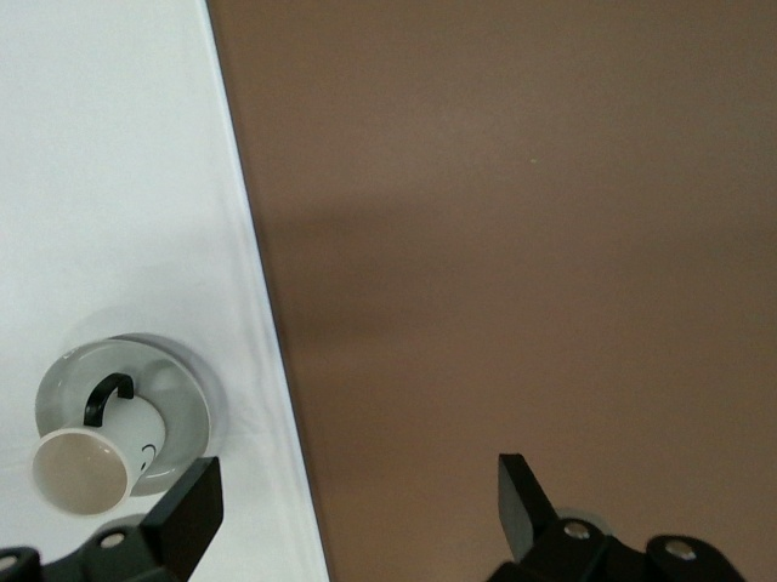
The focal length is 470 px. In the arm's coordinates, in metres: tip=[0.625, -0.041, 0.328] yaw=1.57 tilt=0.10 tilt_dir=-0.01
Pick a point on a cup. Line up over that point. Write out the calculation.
Cup: at (90, 461)
Where the gripper would land: (378, 281)
Offset right in the image ≈ -0.273 m
Offset up in the image ≈ -0.155 m
Image right, in the arm's axes = (cos(yaw), sin(yaw)) = (cos(1.57), sin(1.57)) = (0.001, 1.000)
Image up, in the arm's axes = (-sin(yaw), cos(yaw)) = (-1.000, 0.001)
Move = offset right · image right + offset up · image up = -0.273 · (0.001, 1.000) + (-0.155) · (-1.000, 0.001) = (0.155, -0.273) m
New position = tip + move = (0.625, -0.041) + (0.155, -0.273) = (0.780, -0.314) m
Distance to move = √(0.155² + (-0.273)²) = 0.314 m
Lined up before moving (within 0.02 m)? 0.314 ≥ 0.02, so no
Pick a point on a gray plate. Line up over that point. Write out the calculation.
Gray plate: at (163, 381)
Where the gripper would land: (378, 281)
Offset right in the image ≈ -0.234 m
Offset up in the image ≈ -0.106 m
Image right, in the arm's axes = (cos(yaw), sin(yaw)) = (cos(1.57), sin(1.57)) = (0.001, 1.000)
Image up, in the arm's axes = (-sin(yaw), cos(yaw)) = (-1.000, 0.001)
Move = offset right · image right + offset up · image up = -0.234 · (0.001, 1.000) + (-0.106) · (-1.000, 0.001) = (0.106, -0.234) m
New position = tip + move = (0.625, -0.041) + (0.106, -0.234) = (0.731, -0.275) m
Distance to move = √(0.106² + (-0.234)²) = 0.257 m
Lined up before moving (within 0.02 m)? 0.257 ≥ 0.02, so no
